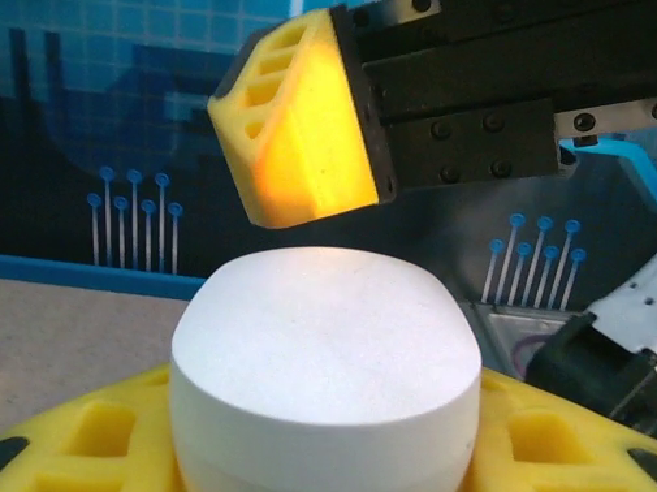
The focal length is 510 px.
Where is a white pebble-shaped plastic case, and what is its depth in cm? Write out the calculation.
Pixel: (327, 365)
Endpoints: (171, 382), (478, 382)
Span in pixels = 478 − 171 = 307 px
Physical span ≈ 3.5 cm
Depth = focal length × physical span ÷ span in pixels = 510 × 3.5 ÷ 307 = 5.8 cm
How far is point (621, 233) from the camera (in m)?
0.657
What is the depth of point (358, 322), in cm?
6.4
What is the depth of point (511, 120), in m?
0.148
